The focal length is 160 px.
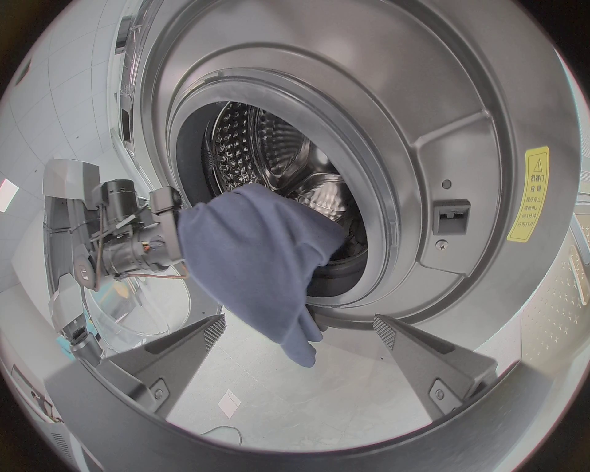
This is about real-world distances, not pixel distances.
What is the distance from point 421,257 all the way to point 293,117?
0.125 meters

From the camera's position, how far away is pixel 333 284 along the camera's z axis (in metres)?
0.244

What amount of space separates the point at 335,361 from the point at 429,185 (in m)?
0.526

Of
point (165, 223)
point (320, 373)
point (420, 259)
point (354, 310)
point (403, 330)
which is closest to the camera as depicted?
point (403, 330)

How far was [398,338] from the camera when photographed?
0.213 feet

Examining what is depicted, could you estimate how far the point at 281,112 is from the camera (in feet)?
0.257

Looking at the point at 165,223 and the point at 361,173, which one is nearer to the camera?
the point at 361,173

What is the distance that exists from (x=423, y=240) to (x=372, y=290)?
82mm

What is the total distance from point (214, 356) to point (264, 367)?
0.296 metres

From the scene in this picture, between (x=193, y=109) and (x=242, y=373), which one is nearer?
(x=193, y=109)

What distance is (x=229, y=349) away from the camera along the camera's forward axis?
1.900 feet

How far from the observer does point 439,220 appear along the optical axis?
0.246 feet

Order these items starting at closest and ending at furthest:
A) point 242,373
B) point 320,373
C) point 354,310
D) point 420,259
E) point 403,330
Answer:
point 403,330 < point 420,259 < point 354,310 < point 320,373 < point 242,373

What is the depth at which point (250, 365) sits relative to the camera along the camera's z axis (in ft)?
1.595

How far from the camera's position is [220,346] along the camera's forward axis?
61.1cm

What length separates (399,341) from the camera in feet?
0.208

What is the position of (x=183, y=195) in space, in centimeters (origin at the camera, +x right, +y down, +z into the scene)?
(-19.0, -6.7, 23.1)

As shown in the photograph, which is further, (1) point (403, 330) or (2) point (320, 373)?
(2) point (320, 373)

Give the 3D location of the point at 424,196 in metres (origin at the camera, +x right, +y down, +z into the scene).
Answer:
(0.072, -0.022, 0.073)

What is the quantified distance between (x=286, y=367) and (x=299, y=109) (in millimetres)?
631

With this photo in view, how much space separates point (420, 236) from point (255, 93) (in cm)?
13.7

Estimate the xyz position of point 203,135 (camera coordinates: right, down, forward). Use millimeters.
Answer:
(-131, -142, 184)

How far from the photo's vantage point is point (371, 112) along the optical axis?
61mm
